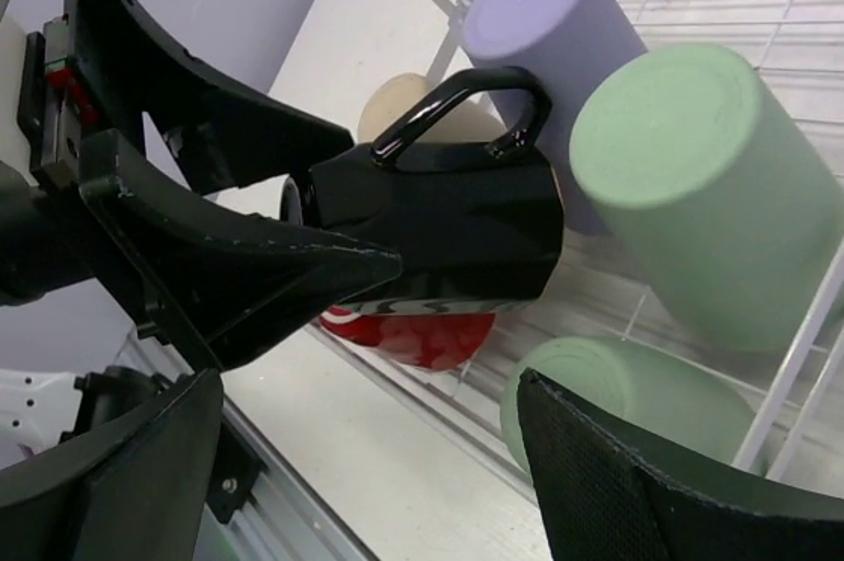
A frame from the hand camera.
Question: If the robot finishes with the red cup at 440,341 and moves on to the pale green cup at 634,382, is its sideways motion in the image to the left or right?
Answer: right

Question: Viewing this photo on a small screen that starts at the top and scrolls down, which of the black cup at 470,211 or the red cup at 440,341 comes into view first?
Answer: the black cup

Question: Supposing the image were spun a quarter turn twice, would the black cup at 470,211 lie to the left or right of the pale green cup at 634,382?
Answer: right

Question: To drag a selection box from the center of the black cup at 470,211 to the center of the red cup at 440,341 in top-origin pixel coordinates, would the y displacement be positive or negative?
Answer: positive

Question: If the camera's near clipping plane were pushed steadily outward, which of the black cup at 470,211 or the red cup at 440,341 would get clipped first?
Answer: the black cup

